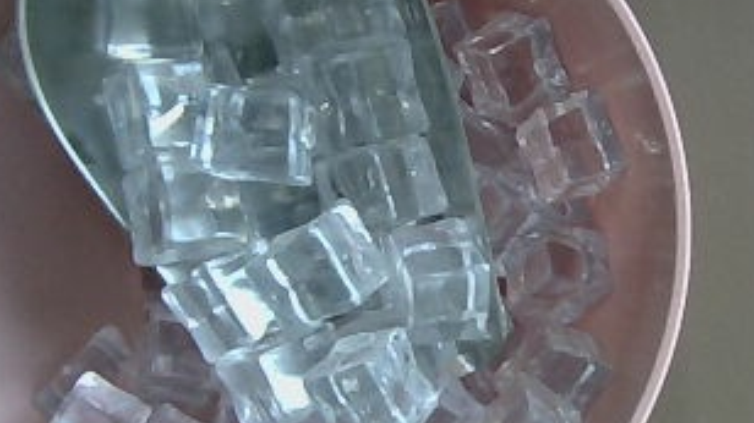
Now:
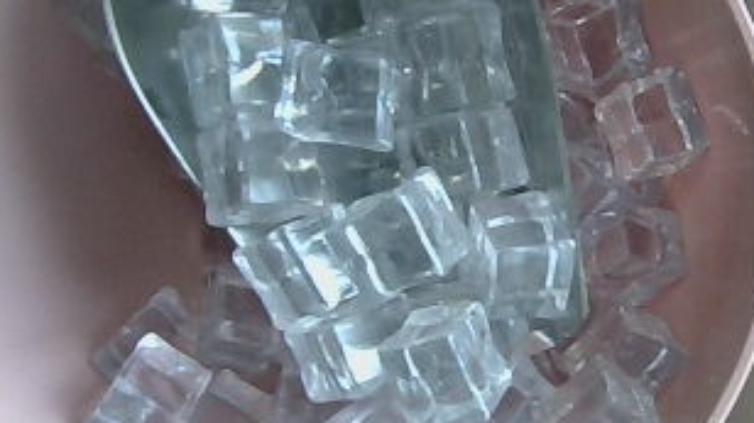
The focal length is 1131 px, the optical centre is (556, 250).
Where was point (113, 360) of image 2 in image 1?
[56, 399]
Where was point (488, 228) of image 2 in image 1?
[405, 256]
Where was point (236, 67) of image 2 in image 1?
[156, 111]
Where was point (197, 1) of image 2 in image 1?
[115, 49]
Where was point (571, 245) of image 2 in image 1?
[486, 269]
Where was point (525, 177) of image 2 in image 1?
[443, 204]
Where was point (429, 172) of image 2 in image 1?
[346, 204]
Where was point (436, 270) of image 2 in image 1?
[354, 299]
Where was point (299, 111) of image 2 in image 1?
[218, 151]
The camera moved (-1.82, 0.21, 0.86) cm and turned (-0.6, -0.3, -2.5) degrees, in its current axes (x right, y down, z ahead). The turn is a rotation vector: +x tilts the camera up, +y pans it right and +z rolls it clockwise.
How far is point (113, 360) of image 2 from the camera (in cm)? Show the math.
In image 1: (56, 399)
Lens distortion: small
Without the rotation = (56, 399) rotated by (0.6, 0.3, 2.5) degrees = (58, 365)
Parallax in x = 58 - 113 = -55 px
Pixels from centre = 58 - 556 = -498 px
Depth = (focal length * move right - pixels from centre * move ahead) / parallax = (1131 * (-1.82) - (-498) * 0.86) / (-55) = (-2058.42 - (-428.28)) / (-55) = -1630.14 / (-55) = 29.6 cm
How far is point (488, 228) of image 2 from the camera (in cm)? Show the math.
In image 1: (405, 256)
Lens distortion: small
Without the rotation = (405, 256) rotated by (0.6, 0.3, 2.5) degrees = (411, 238)
Parallax in x = 411 - 488 = -77 px
Pixels from centre = 411 - 556 = -145 px
Depth = (focal length * move right - pixels from centre * move ahead) / parallax = (1131 * (-1.82) - (-145) * 0.86) / (-77) = (-2058.42 - (-124.7)) / (-77) = -1933.72 / (-77) = 25.1 cm
